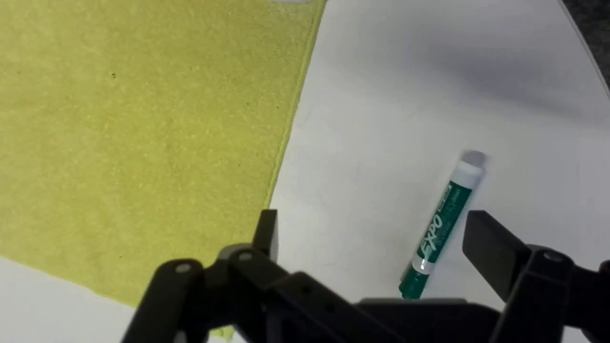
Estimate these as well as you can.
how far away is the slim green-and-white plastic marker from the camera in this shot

around 27.3 cm

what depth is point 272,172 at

around 29.7 cm

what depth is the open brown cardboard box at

can't see any open brown cardboard box

